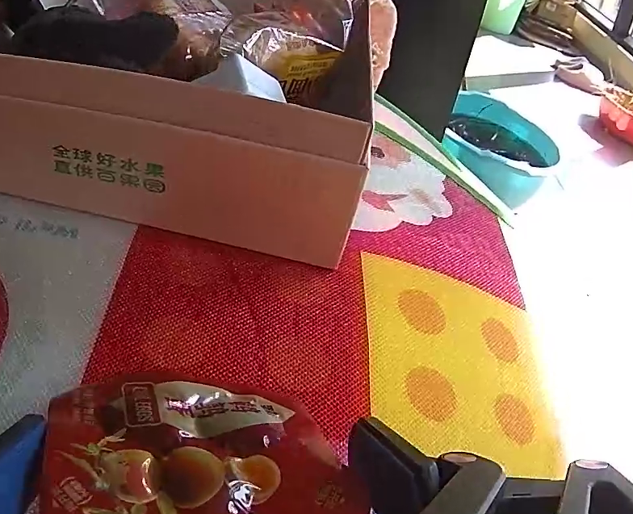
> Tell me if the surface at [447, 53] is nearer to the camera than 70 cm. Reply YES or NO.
NO
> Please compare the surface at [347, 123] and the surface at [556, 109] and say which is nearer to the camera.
surface at [347, 123]
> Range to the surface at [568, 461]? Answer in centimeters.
22.8
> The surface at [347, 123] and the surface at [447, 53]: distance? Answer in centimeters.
98.5
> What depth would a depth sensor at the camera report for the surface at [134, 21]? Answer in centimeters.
22.3
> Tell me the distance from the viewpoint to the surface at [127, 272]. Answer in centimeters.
22.3
